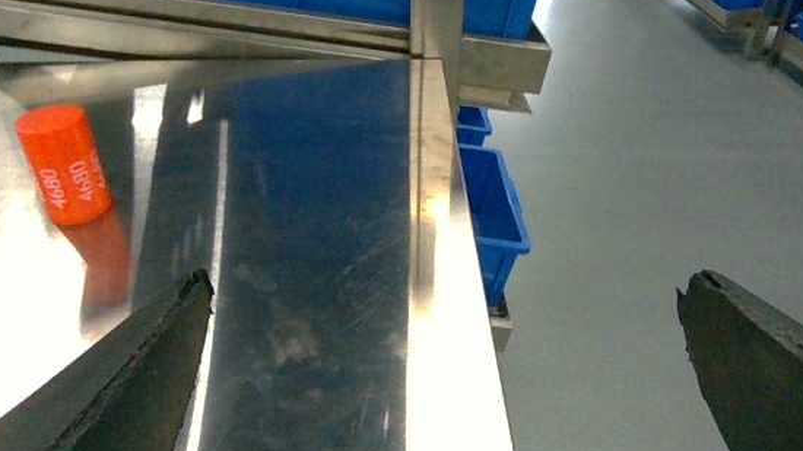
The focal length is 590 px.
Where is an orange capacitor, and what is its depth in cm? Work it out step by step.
Position in the image: (56, 136)
Opposite edges: (46, 107), (84, 222)
Apparent size = √((84 - 46)² + (222 - 107)²) = 121 px
Actual size ≈ 9.1 cm
Distance = focal length · actual size / apparent size = 590 · 9.1 / 121 = 44.4 cm
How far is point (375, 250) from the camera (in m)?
0.43
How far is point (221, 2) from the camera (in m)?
0.78
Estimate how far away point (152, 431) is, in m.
0.09
